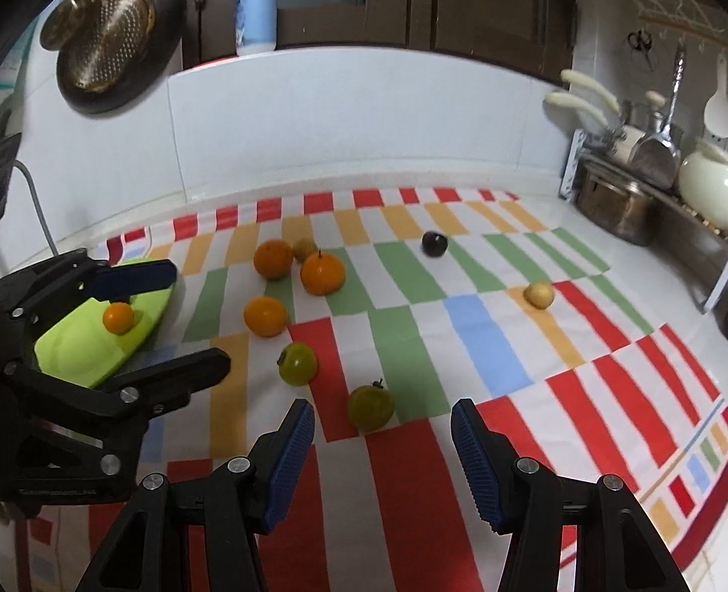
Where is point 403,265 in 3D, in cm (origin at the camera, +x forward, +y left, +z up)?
(32.1, -4.1, 3.2)

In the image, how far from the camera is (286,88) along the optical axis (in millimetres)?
353

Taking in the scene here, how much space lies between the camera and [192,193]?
15.96 inches

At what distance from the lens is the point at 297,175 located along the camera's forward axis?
1.439 ft

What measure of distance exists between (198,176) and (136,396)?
415 millimetres

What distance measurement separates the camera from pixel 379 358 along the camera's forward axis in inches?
8.81

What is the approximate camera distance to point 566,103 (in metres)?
0.395

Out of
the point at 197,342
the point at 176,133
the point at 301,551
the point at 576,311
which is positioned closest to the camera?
the point at 301,551

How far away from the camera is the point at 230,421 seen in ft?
0.593

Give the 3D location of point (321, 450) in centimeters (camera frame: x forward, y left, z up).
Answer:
(16.8, 2.7, -9.2)

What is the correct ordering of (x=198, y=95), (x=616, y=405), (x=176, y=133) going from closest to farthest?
1. (x=616, y=405)
2. (x=198, y=95)
3. (x=176, y=133)

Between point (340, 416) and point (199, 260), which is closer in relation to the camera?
point (340, 416)

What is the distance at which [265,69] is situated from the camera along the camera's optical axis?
0.326 meters

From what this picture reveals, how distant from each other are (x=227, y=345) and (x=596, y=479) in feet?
0.968

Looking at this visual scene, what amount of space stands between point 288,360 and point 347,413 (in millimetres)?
51

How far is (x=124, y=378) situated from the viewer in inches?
3.41

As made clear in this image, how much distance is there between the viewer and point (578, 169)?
48.5 cm

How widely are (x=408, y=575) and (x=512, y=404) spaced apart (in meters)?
0.133

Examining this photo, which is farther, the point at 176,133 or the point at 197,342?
the point at 176,133

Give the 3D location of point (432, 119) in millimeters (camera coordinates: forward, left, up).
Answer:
(431, -104, 287)

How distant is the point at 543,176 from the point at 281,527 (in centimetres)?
68.7

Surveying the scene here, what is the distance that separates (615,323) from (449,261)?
20.1cm

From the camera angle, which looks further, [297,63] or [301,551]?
[297,63]
